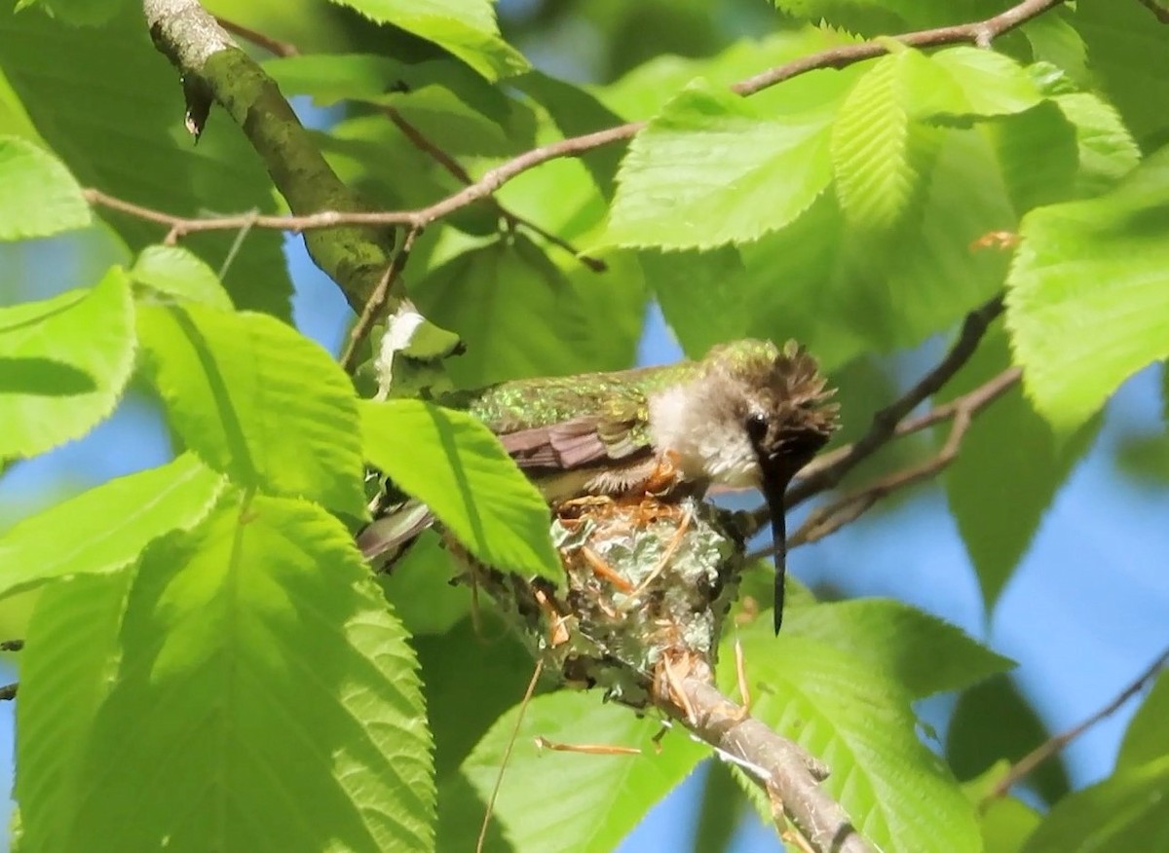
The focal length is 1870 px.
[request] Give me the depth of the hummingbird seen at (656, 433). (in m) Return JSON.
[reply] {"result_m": 0.216}
